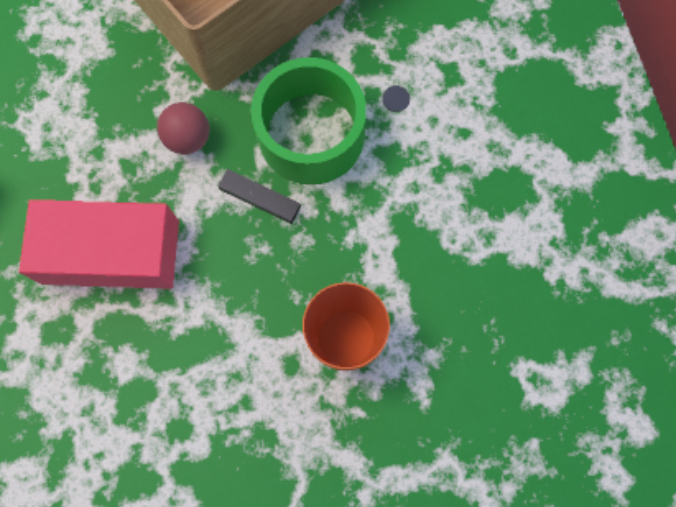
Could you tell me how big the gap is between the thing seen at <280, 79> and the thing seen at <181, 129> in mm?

38 mm

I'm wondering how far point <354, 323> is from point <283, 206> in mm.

113 mm

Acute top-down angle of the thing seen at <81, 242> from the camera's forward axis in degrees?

86°

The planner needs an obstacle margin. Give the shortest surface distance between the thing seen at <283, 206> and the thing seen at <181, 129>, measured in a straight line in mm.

27 mm

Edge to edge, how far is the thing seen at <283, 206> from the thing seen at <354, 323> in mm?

80 mm

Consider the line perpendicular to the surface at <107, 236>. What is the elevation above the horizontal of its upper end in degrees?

90°

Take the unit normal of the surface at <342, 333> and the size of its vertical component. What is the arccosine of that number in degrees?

0°

